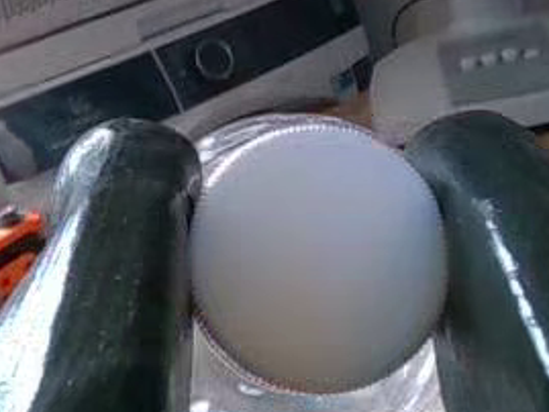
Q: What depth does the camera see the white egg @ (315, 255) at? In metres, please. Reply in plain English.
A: Approximately 0.087 meters.
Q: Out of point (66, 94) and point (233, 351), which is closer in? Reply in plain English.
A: Point (233, 351) is the nearer one.
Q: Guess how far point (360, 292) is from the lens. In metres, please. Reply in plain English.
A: Looks like 0.087 meters.
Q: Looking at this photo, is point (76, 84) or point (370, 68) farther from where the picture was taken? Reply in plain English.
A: I'd go with point (370, 68).
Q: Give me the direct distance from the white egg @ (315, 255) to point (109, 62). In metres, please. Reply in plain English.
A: My estimate is 0.879 meters.
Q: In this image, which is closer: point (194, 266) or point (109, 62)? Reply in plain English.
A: Point (194, 266) is the nearer one.
